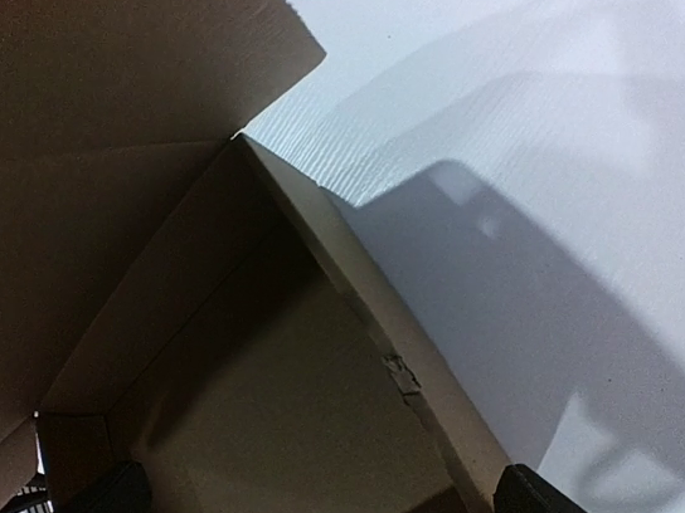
**Question:** At what distance from the camera does the surface at (84, 438) appear? Reply in plain English.
**Answer:** It's about 0.241 meters away.

**Question:** Does the surface at (192, 397) or the surface at (503, 157) sit farther from the camera? Reply in plain English.
**Answer:** My answer is the surface at (192, 397).

**Question:** By how much does the camera's distance to the surface at (320, 116) exceed its distance to the surface at (553, 374)? Reply in plain English.
**Answer:** It's 0.098 meters deeper.

